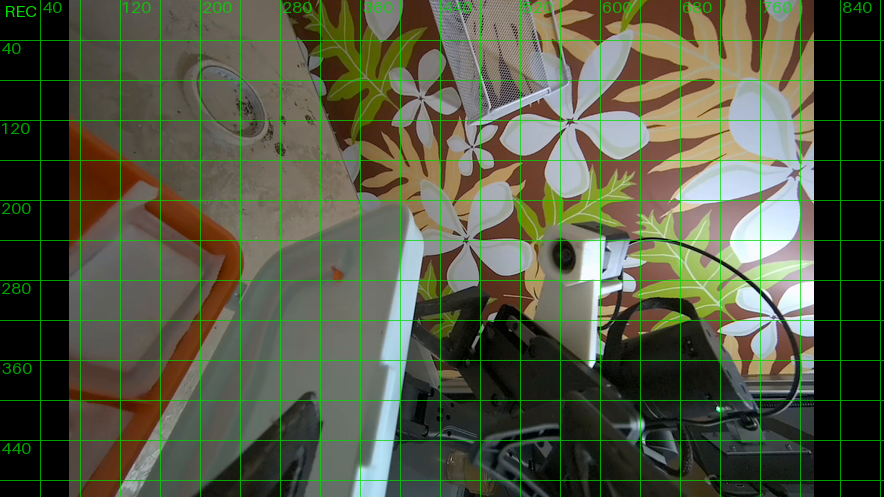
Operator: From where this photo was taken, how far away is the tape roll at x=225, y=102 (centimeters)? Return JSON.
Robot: {"value_cm": 36.4}
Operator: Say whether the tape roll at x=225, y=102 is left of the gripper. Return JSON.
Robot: {"value": true}
